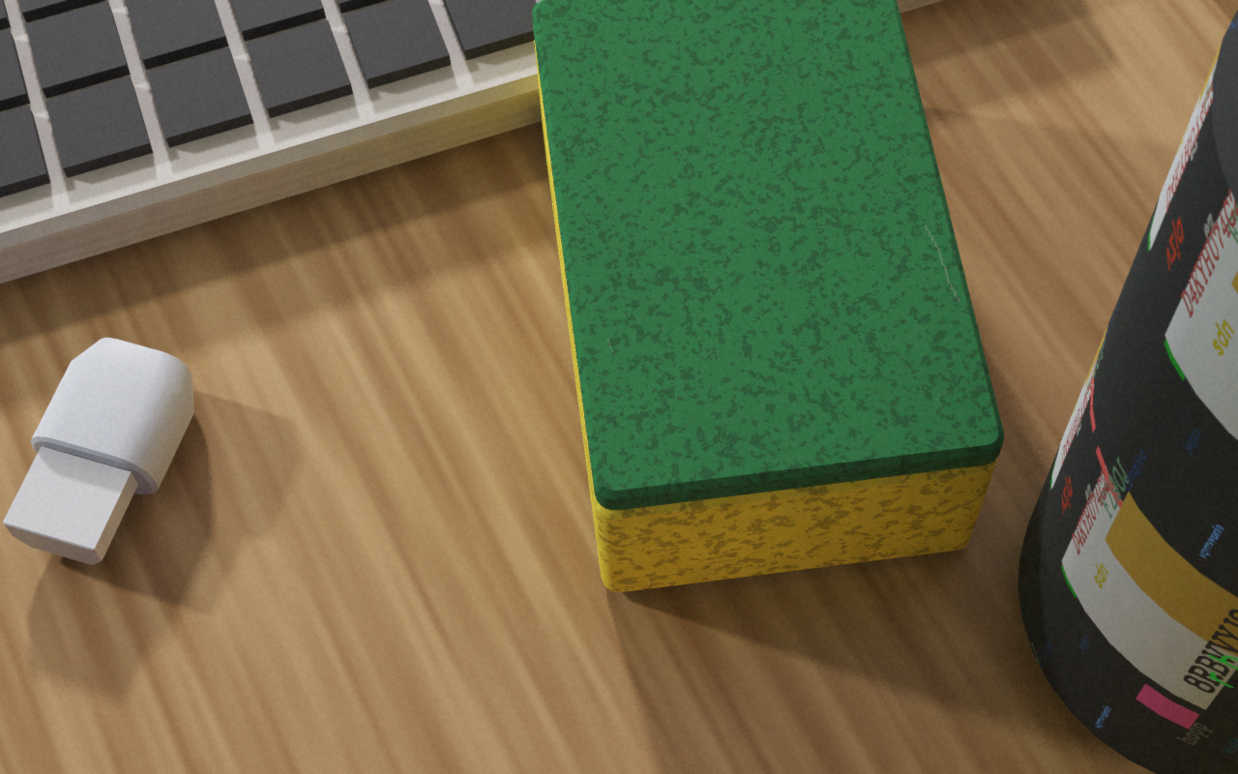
Operator: Determine whether the sponge near column 759, row 288 is located at a distance greater than 8 in from the camera. Return a boolean.
Robot: True
Operator: Determine the distance from the sponge near column 759, row 288 to the plug near column 101, row 447. (Unit: inches) Leave out the unit.
Robot: 4.5
Operator: Report the depth value at pixel column 1085, row 465. (Unit: inches) Leave out the unit.
Robot: 10.5
Operator: Quick one: depth of pixel column 1220, row 85 in inches? Leave out the unit.
Robot: 8.1
